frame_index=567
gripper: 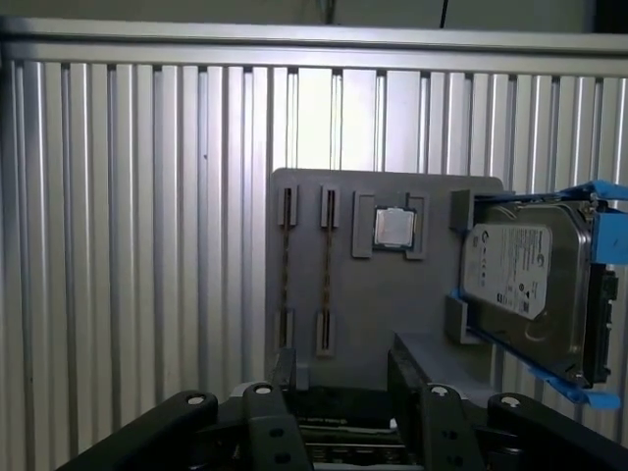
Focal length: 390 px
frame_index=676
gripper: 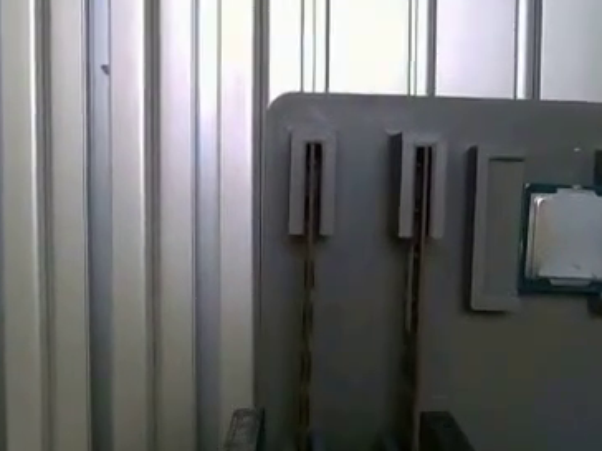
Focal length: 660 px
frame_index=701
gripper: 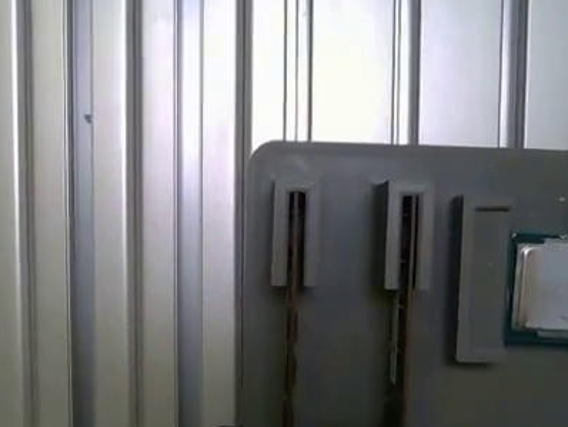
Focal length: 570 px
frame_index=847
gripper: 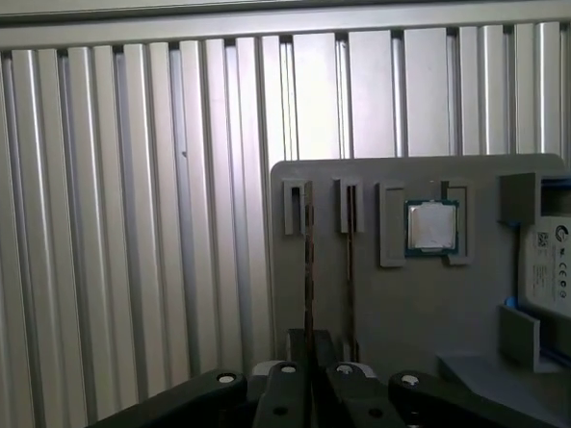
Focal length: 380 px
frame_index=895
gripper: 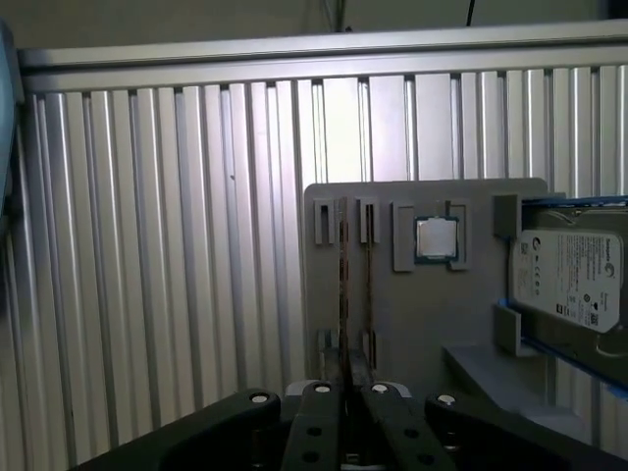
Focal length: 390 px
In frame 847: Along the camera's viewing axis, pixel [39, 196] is 10.6 inches out.
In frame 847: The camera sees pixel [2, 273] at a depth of 10.7 inches.
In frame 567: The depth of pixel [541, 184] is 13.8 inches.
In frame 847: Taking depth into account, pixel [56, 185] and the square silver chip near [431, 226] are 10.4 inches apart.
